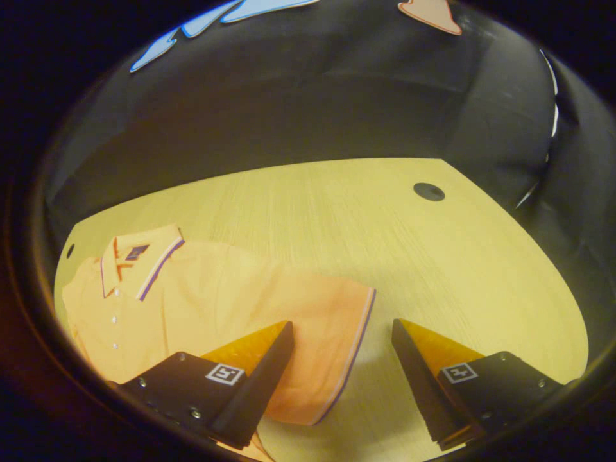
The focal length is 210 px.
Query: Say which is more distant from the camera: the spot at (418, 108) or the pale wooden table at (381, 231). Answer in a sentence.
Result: Measured from the camera, the farther of the spot at (418, 108) and the pale wooden table at (381, 231) is the spot at (418, 108).
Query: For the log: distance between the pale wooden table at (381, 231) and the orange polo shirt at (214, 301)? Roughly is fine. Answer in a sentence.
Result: In the real scene, the pale wooden table at (381, 231) and the orange polo shirt at (214, 301) are separated by 7 inches, point to point.
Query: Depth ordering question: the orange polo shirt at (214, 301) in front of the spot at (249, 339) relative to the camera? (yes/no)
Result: No
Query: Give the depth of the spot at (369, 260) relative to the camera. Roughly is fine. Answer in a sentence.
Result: From the lens, the spot at (369, 260) is about 7 inches away.
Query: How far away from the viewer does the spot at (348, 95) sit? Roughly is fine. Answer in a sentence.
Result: The camera is separated from the spot at (348, 95) by 10 inches.
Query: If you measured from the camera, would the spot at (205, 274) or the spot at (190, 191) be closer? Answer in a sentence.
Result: Comparing the spot at (205, 274) with the spot at (190, 191), the nearer to the camera is the spot at (205, 274).
